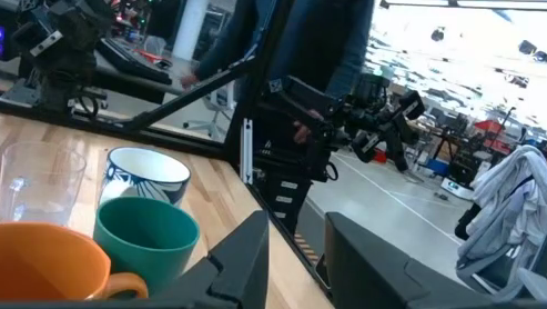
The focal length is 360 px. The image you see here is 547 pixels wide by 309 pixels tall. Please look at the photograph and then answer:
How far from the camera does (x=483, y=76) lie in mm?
3408

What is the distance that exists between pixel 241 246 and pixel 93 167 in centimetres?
40.3

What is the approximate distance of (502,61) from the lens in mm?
3299

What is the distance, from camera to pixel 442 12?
3.617m

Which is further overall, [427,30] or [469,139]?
[427,30]

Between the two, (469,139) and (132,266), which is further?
(469,139)

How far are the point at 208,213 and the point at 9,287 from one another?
0.211m

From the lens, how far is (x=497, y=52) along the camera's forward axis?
130.54 inches

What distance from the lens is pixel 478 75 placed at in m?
3.428

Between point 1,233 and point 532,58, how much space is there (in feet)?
12.787

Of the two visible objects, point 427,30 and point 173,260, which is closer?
point 173,260

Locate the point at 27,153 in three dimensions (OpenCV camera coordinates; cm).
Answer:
(-27.8, -0.1, 39.5)

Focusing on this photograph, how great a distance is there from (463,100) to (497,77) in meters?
0.341

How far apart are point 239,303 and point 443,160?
377.2 centimetres

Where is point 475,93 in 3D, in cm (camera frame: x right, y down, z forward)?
(191.8, -57.4, 345.3)

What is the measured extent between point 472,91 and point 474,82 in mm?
84

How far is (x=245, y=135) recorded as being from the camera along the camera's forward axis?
2.242 ft

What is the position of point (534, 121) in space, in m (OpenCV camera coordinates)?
(2.264, -0.283, 3.152)

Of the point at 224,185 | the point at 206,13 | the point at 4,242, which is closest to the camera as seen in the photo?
the point at 4,242

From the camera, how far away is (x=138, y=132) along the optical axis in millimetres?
590

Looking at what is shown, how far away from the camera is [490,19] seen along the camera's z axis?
3.346 m

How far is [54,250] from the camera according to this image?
0.240 m

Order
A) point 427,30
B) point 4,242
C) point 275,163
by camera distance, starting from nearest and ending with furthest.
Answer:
point 4,242 < point 275,163 < point 427,30
